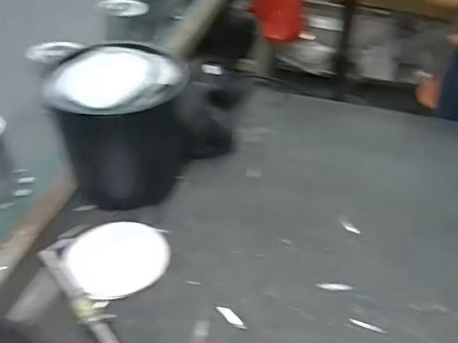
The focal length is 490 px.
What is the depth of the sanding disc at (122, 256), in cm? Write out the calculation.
Endpoints: (61, 259), (170, 259)
True span ≈ 14.1 cm
Span in pixels = 170 - 61 = 109 px
Distance = focal length · true span / span in pixels = 490 · 14.1 / 109 = 63.4 cm
